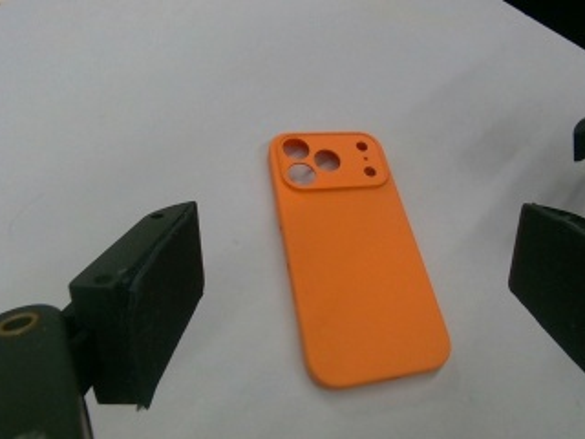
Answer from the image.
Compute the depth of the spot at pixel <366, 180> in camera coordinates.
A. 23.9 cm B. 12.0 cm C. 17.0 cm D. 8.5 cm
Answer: A
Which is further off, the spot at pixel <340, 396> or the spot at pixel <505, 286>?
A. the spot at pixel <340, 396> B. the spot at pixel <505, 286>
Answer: B
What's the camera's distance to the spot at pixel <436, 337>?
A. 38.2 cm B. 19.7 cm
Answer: B
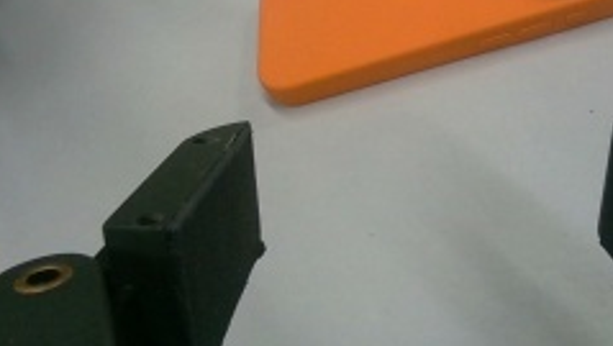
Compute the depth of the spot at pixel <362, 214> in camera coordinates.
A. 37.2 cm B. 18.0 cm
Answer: B
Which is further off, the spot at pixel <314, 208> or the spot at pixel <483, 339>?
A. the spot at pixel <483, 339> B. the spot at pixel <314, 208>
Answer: B
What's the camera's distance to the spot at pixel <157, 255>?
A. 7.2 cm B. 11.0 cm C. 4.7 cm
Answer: A
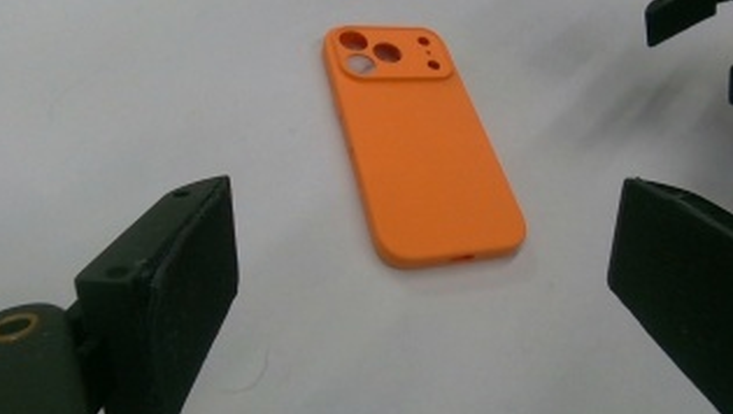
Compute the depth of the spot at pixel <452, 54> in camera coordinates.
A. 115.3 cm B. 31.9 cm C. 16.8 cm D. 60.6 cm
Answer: B
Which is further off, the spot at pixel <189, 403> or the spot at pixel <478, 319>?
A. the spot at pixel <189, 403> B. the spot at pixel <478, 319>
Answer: B
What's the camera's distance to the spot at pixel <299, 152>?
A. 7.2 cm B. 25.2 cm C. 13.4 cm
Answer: B
